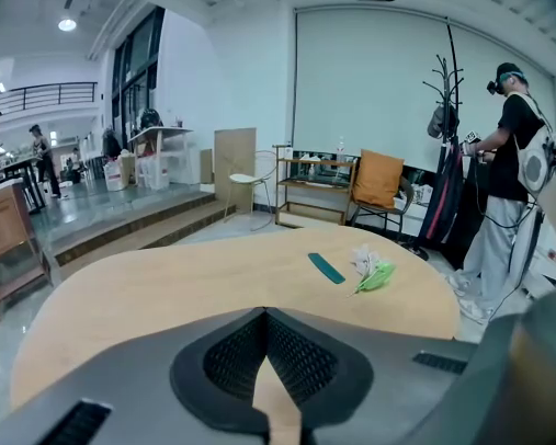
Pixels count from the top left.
Locate any table with one point.
column 157, row 297
Locate the teal strip and estimate the distance from the camera (m).
column 327, row 267, 0.37 meters
How far from the camera would you say point column 317, row 184 is? Answer in a sentence.
I'd say 1.61 meters.
What's the distance between point column 332, row 174 and point column 315, row 235? Tell me briefly.
Straight line: 1.49 meters.
